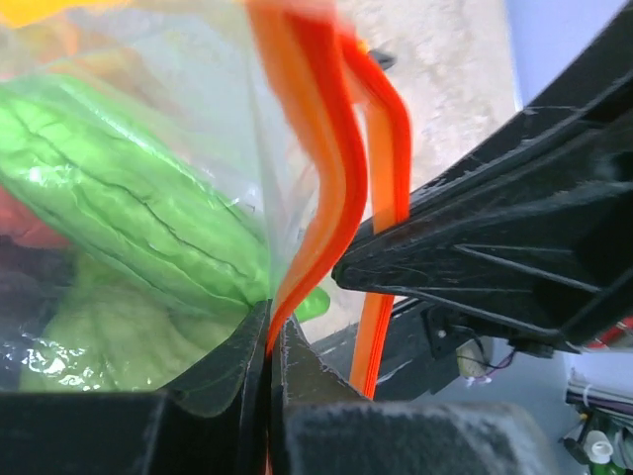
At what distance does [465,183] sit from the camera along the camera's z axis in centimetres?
12.7

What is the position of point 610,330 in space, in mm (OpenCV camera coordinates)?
(92, 29, 136)

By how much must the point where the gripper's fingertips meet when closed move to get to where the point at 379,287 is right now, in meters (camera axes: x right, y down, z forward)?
(0.035, -0.009, -0.008)

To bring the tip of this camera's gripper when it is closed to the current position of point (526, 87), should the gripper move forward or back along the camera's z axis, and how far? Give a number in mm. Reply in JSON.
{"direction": "forward", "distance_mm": 615}

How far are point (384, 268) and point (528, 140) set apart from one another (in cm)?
5.6

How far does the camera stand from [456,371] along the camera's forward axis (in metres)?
0.60

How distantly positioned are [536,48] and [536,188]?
30.06 inches

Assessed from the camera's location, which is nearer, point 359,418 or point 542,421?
point 359,418

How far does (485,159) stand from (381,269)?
0.147 feet

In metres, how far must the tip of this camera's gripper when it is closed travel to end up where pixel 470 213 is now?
0.07

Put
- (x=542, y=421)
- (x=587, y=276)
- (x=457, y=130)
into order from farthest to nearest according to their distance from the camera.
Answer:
1. (x=542, y=421)
2. (x=457, y=130)
3. (x=587, y=276)

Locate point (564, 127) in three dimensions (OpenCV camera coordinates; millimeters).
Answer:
(69, -31, 121)

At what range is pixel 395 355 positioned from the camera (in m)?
0.53

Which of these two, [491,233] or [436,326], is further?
[436,326]

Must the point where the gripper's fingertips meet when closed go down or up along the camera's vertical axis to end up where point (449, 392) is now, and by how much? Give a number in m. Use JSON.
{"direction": "down", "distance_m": 0.186}

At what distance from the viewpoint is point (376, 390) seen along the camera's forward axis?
0.50 meters

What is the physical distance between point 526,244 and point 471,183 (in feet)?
0.09

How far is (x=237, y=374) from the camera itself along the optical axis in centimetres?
8.2

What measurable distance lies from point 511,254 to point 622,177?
36 millimetres

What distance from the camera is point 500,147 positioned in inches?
5.08

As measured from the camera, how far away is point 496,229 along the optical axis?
5.03 inches

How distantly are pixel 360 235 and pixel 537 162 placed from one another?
0.05m

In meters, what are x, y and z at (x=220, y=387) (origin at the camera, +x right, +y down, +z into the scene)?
(-0.017, 0.027, 0.075)

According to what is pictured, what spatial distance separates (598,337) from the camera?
0.14 meters

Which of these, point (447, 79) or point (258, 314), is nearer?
point (258, 314)

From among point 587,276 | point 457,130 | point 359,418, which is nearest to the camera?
point 359,418

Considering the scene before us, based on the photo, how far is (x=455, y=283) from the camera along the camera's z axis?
0.14 metres
